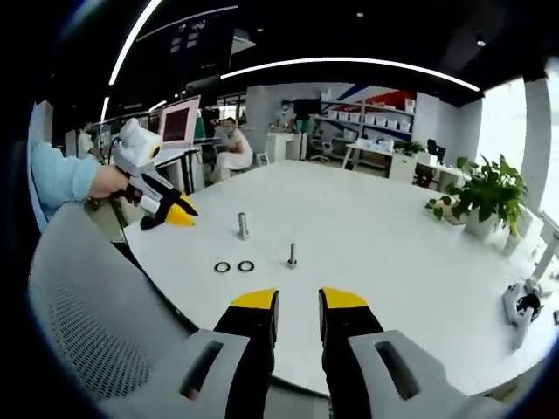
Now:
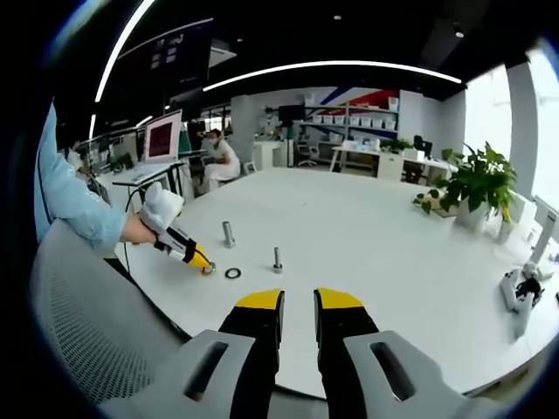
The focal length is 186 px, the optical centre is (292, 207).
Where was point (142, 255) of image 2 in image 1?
[152, 240]
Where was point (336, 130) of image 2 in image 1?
[351, 127]
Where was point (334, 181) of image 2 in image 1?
[347, 179]
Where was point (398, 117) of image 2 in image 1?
[414, 119]
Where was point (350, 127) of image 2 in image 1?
[365, 126]
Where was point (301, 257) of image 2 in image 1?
[314, 253]
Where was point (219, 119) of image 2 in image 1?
[234, 107]
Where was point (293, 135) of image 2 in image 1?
[307, 129]
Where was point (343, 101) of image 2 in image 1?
[360, 99]
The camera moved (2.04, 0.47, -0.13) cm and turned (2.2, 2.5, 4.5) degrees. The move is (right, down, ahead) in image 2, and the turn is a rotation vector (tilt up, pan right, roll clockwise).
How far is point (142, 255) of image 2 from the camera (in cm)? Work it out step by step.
In image 1: (152, 240)
Lens distortion: too large to triangulate
Depth by eye ≈ 38.1 cm
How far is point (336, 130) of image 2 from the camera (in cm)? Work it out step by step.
In image 1: (351, 127)
Lens distortion: too large to triangulate
Depth by eye ≈ 505.6 cm
